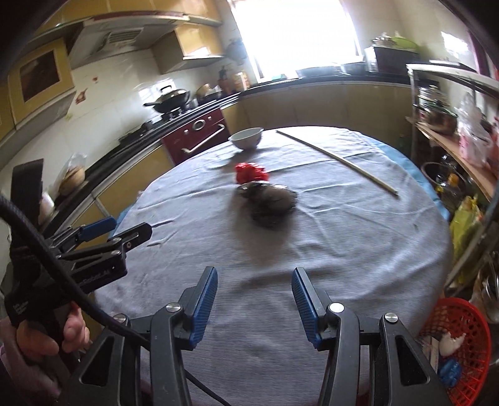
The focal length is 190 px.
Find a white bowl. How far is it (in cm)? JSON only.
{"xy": [246, 138], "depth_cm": 56.3}
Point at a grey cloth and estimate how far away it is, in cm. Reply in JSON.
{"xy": [378, 251], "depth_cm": 21.8}
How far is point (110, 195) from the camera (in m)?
0.598
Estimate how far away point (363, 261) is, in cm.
21.7
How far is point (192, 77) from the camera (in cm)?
156.2
